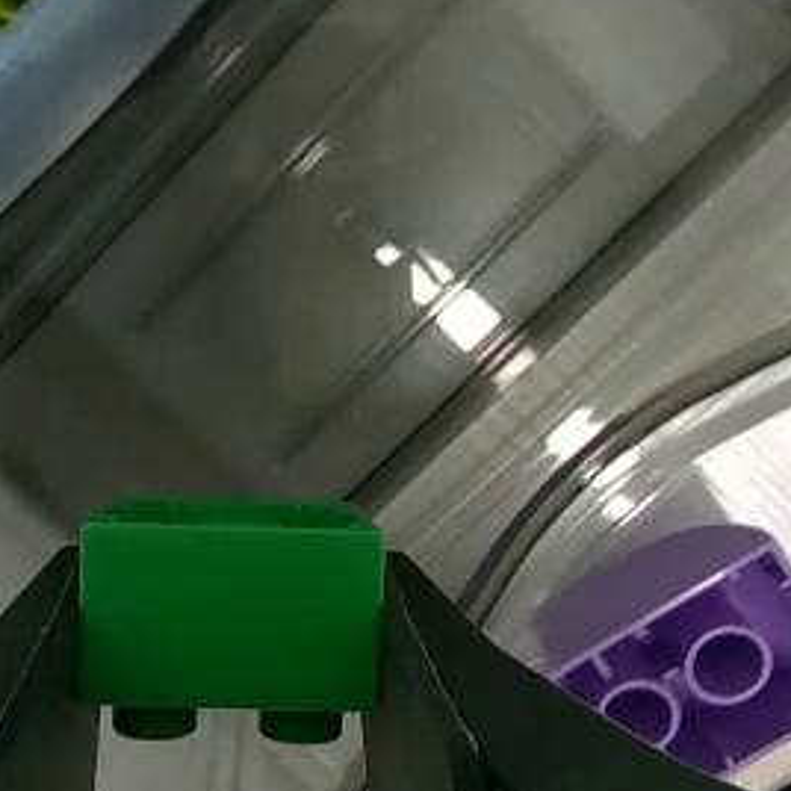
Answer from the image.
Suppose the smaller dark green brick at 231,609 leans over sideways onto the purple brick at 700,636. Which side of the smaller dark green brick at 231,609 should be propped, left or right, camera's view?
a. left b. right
b
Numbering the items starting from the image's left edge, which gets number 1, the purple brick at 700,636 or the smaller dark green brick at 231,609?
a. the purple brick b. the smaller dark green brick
b
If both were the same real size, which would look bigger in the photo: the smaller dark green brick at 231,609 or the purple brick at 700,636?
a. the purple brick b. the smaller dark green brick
b
